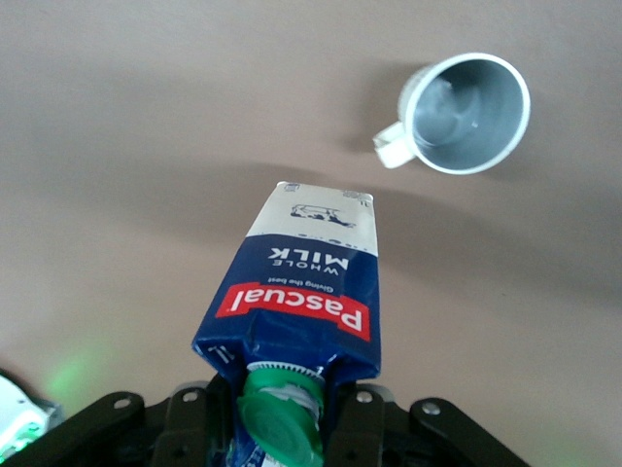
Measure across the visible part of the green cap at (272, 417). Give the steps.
Actual size ≈ 2.3 cm
Endpoints: (241, 418), (313, 417)
Apparent size = √((313 - 241)² + (418 - 417)²) = 72 px
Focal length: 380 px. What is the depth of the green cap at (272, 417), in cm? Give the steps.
Distance from the camera = focal length · actual size / apparent size = 380 · 2.3 / 72 = 12.1 cm
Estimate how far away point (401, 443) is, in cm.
10.5
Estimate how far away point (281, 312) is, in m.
0.126
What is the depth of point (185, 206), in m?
0.421
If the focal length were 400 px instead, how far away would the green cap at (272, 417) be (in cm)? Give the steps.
Distance from the camera = focal length · actual size / apparent size = 400 · 2.3 / 72 = 12.8 cm
